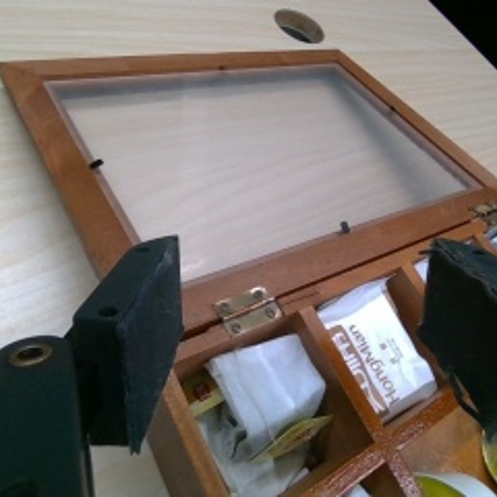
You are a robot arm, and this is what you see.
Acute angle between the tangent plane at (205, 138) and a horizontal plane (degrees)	1
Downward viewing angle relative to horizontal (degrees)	52
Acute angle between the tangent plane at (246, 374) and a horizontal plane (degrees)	13
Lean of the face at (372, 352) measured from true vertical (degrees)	86
